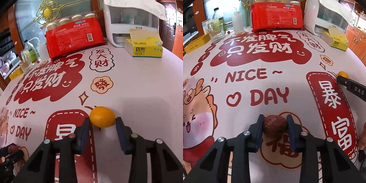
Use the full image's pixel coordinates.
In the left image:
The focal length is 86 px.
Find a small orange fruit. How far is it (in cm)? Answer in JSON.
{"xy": [102, 116], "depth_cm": 11.1}
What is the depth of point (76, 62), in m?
0.286
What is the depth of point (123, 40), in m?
0.309
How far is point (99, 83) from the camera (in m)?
0.194
